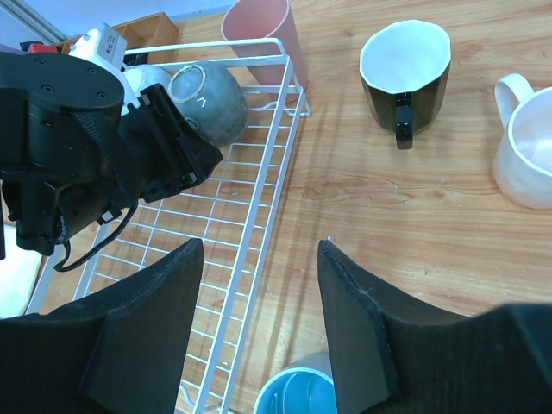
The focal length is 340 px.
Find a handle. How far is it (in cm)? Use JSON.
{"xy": [511, 86], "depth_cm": 30.5}
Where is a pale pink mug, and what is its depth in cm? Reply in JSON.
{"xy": [252, 19], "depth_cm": 42.7}
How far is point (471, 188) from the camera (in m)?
0.363
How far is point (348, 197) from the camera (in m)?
0.412
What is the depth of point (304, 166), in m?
0.449
